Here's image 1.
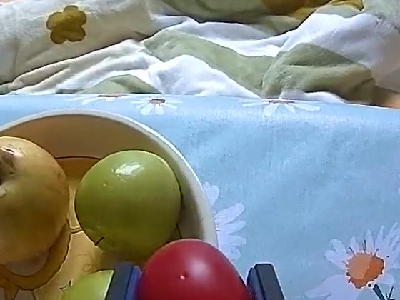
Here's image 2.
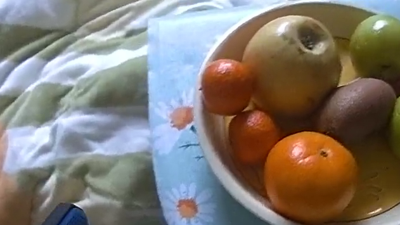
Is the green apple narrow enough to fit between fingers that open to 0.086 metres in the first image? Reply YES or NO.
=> YES
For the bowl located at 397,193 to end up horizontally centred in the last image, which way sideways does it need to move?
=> Left
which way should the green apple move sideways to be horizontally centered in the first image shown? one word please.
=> Right
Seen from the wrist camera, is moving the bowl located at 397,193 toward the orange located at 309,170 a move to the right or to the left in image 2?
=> Left
